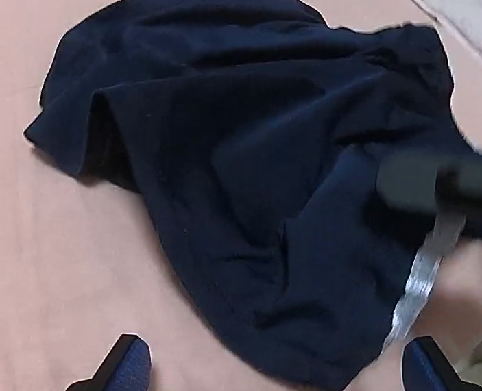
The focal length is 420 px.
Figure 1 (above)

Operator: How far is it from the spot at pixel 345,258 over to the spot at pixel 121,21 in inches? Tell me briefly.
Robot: I get 7.6 inches.
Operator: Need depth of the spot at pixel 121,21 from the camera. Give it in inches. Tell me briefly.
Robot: It's about 9.6 inches away.
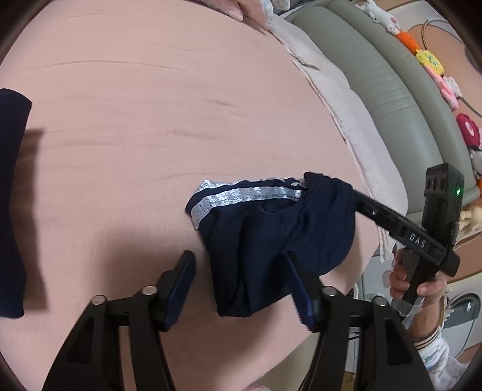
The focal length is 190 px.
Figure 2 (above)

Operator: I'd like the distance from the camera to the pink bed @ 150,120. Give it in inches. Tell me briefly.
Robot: About 6.5 inches.
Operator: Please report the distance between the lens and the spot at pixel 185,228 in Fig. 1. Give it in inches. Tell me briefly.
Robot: That's 6.8 inches.
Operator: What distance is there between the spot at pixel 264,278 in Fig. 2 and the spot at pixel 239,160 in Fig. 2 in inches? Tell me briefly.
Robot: They're about 5.7 inches apart.
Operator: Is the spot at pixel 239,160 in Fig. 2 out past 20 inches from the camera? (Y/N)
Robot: N
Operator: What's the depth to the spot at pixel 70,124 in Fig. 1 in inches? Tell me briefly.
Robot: I'd estimate 6.9 inches.
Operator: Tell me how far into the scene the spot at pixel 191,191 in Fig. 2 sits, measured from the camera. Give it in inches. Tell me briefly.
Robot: Maybe 6.8 inches.
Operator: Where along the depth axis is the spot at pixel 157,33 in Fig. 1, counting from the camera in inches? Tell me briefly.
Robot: Close to 9.5 inches.
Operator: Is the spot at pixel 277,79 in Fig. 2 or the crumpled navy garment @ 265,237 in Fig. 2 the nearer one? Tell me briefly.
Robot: Pretty sure it's the crumpled navy garment @ 265,237 in Fig. 2.
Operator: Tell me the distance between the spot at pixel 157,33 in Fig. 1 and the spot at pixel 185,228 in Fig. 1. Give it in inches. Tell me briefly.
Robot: It comes to 5.2 inches.
